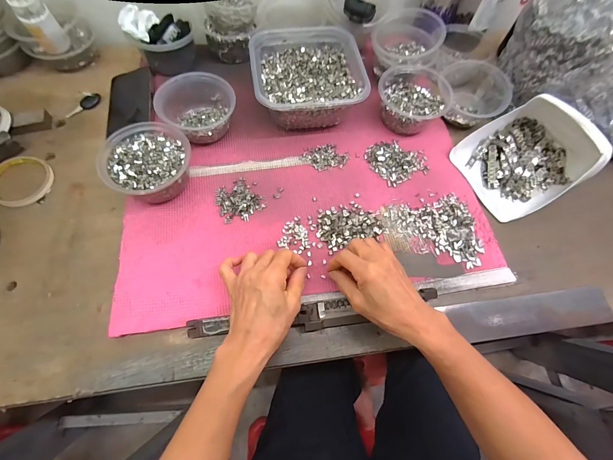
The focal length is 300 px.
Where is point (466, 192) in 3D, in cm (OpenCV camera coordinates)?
(25.2, -5.9, 47.2)

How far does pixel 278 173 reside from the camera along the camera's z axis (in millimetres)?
469

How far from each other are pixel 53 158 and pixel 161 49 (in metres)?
0.251

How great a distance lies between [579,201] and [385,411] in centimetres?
47.8

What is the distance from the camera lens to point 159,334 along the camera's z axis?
0.370m

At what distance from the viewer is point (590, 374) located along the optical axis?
0.761m

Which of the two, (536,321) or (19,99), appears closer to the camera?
(536,321)

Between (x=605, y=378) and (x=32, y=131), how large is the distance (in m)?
1.284

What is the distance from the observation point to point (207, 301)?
0.382m

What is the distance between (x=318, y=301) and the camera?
383 millimetres

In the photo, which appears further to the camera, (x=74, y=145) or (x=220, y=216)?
(x=74, y=145)

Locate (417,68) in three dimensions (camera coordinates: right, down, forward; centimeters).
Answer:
(18.5, -27.0, 50.1)

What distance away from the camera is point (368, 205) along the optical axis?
452 mm

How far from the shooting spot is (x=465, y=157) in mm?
494

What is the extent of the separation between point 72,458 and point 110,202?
0.863 meters

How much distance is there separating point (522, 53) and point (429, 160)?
0.712ft

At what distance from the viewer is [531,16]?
45.4cm

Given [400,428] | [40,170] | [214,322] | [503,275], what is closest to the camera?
[214,322]

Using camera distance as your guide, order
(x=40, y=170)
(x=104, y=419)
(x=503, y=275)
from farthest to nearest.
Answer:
1. (x=104, y=419)
2. (x=40, y=170)
3. (x=503, y=275)

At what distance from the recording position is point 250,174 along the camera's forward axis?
0.466 meters

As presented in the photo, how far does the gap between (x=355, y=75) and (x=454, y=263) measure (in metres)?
0.324

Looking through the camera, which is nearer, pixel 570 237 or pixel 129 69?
pixel 570 237

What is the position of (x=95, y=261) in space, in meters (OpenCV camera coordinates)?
(-0.287, 0.042, 0.409)
